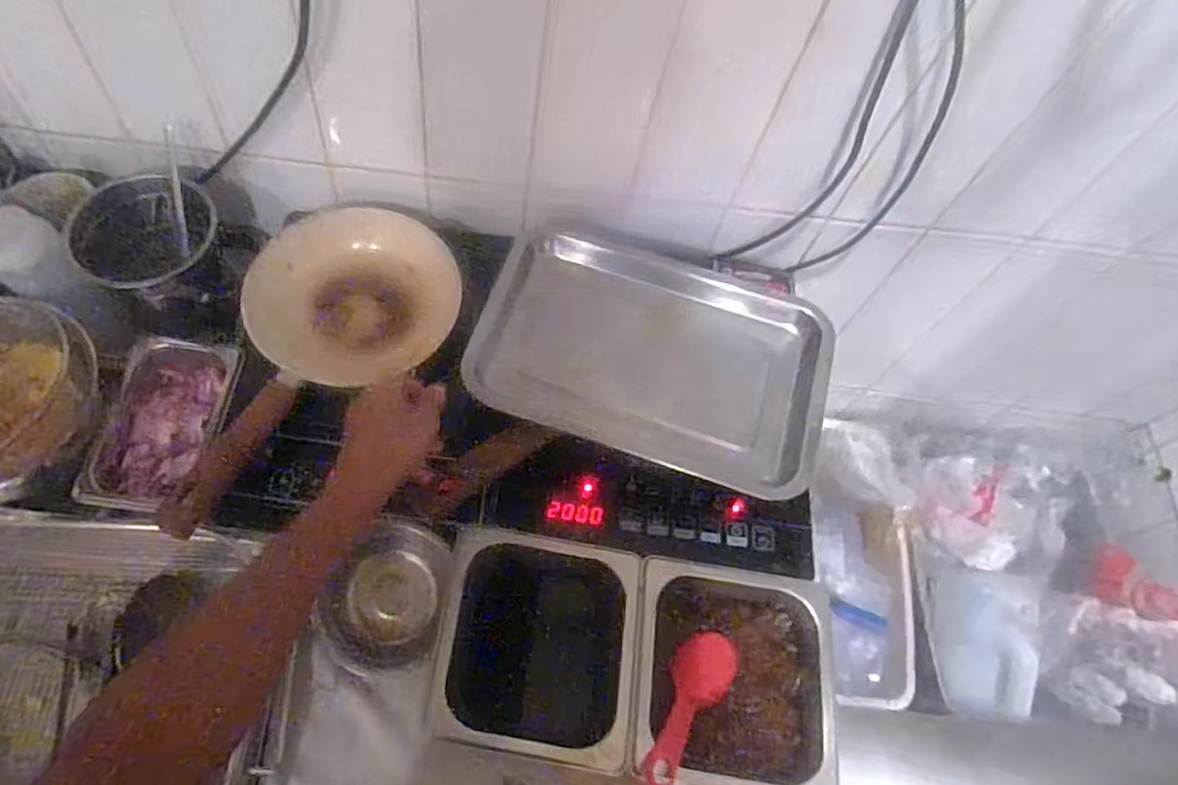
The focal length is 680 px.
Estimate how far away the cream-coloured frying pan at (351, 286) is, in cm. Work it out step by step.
Endpoints: (240, 294), (463, 294)
True span ≈ 22.3 cm
Apparent span = 463 - 240 = 223 px
Depth = focal length * true span / apparent span = 680 * 22.3 / 223 = 68.0 cm
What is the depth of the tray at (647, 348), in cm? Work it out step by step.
Endpoints: (484, 305), (824, 415)
True span ≈ 33.8 cm
Apparent span = sqrt((824 - 484)^2 + (415 - 305)^2) = 357 px
Depth = focal length * true span / apparent span = 680 * 33.8 / 357 = 64.4 cm
